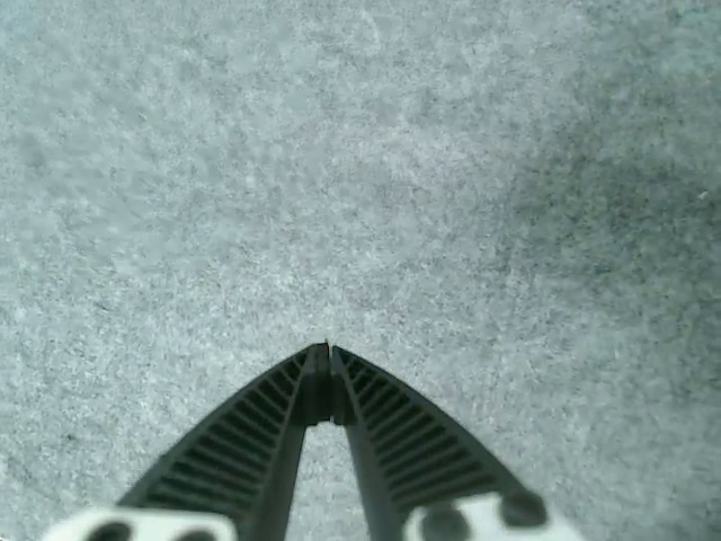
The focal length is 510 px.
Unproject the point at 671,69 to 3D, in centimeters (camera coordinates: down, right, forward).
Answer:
(-9.0, 14.0, 22.7)

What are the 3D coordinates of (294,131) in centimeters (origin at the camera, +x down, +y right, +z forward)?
(-7.3, -3.3, 26.6)

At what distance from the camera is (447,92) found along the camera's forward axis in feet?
0.813

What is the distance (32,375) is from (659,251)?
1.139ft

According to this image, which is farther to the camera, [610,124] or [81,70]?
[81,70]

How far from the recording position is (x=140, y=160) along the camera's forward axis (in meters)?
0.287

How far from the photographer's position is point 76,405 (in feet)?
0.982

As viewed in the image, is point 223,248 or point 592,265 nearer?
point 592,265

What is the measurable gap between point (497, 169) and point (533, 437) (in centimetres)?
12.9

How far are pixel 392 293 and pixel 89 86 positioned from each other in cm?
21.1

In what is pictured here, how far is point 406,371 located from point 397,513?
17.9 centimetres

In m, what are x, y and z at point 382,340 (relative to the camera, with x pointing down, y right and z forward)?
(0.035, 0.012, 0.259)

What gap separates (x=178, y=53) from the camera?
280 mm

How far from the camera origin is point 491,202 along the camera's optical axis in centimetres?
24.5

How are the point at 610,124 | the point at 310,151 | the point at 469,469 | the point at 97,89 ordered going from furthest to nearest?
the point at 97,89
the point at 310,151
the point at 610,124
the point at 469,469

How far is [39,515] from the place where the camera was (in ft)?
1.002

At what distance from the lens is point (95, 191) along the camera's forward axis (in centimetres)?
29.4

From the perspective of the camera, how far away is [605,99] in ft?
0.763

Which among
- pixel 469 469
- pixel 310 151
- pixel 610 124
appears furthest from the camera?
pixel 310 151

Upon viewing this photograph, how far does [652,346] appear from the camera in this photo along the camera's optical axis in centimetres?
23.2

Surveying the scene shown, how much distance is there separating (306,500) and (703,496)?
0.619 ft
